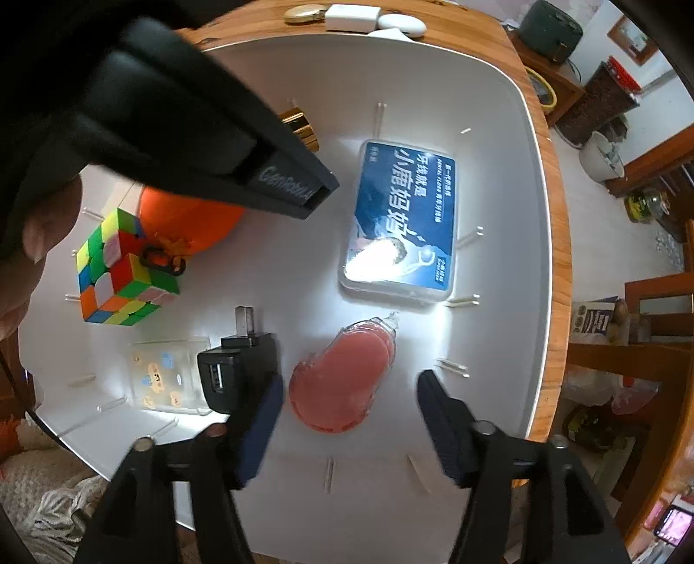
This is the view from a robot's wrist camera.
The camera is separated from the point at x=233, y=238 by 15.9 cm.
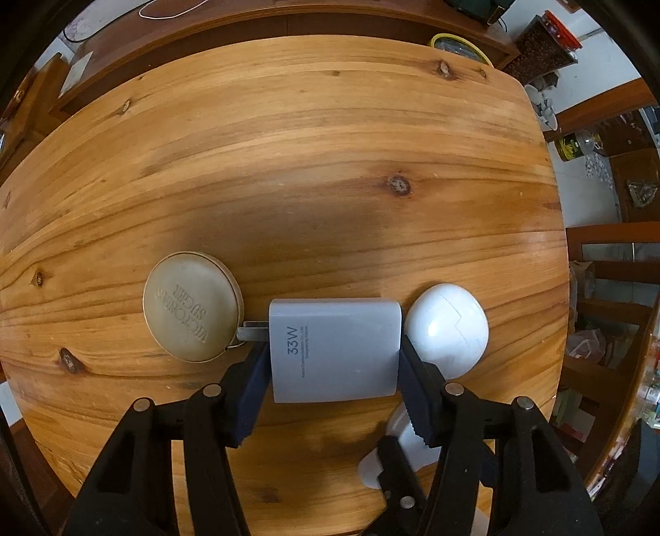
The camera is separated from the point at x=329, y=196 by 12.2 cm.
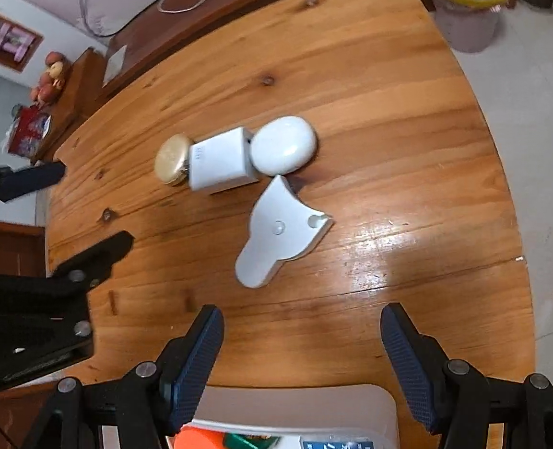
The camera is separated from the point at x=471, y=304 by 16.7 cm.
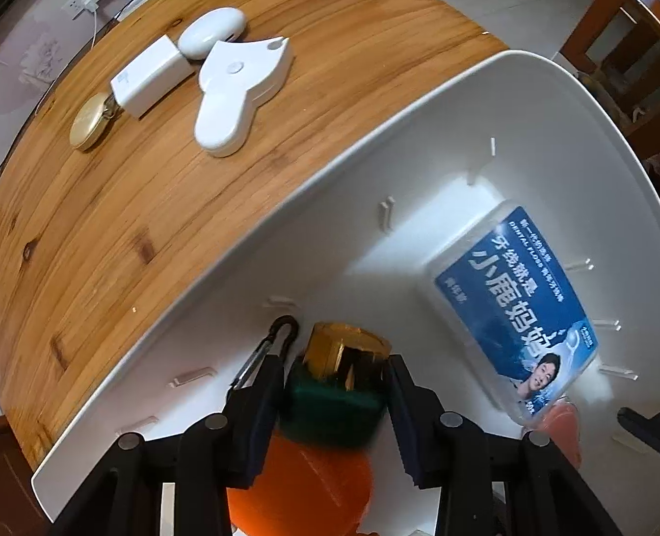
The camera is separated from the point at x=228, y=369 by 14.3 cm.
